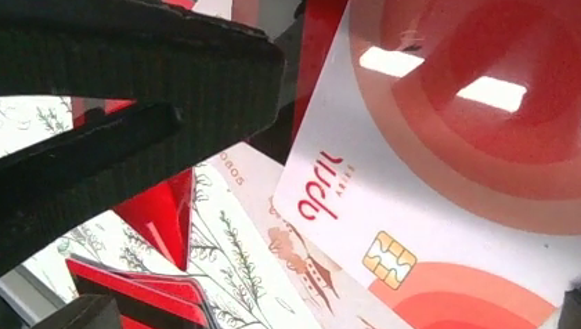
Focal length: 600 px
<question>Is it point 157,10 or point 257,292 that's closer to the camera?</question>
<answer>Point 157,10.</answer>
<question>Is it point 462,87 or point 332,304 that's closer to the camera?</question>
<answer>Point 462,87.</answer>
<question>Is it point 464,51 or point 415,317 that's closer to the camera?</question>
<answer>Point 464,51.</answer>
<question>What's the as-the-crow-flies distance from point 462,87 to point 157,10?</question>
<answer>4.7 centimetres.</answer>
<question>So how far away from us is point 497,288 in this picture?</question>
<answer>10.2 centimetres.</answer>
<question>I need the actual distance from point 497,288 to point 332,304, not the on-screen one.</question>
<answer>4.5 centimetres.</answer>
